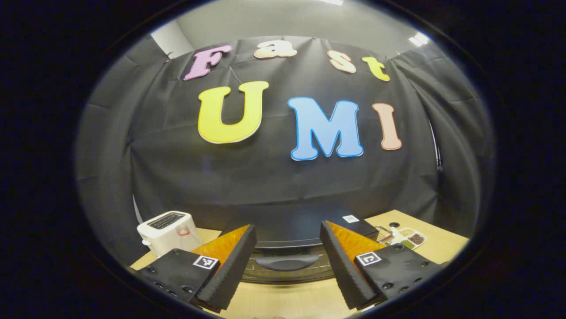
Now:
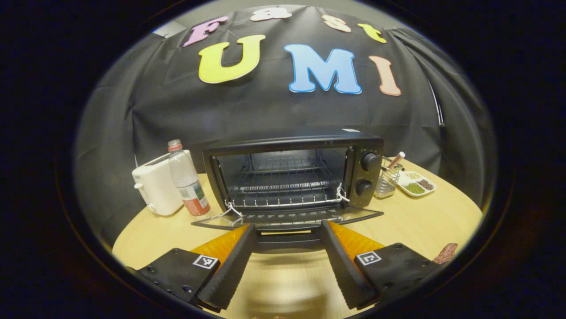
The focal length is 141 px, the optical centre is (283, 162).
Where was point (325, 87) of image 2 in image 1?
[327, 153]
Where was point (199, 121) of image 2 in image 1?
[199, 181]
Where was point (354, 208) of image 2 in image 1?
hidden
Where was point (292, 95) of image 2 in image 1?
[294, 163]
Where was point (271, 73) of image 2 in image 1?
[273, 135]
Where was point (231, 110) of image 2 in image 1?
[232, 175]
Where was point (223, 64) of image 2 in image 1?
[223, 120]
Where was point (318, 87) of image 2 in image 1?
[320, 154]
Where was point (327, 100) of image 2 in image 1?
[329, 166]
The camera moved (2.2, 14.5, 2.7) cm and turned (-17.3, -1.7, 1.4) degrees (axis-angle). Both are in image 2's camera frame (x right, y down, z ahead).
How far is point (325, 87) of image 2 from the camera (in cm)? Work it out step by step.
Same point in image 1: (327, 153)
Lens distortion: too large to triangulate
Depth ≈ 51.5 cm
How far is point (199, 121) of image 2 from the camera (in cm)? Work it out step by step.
Same point in image 1: (199, 181)
Lens distortion: too large to triangulate
Depth ≈ 52.7 cm
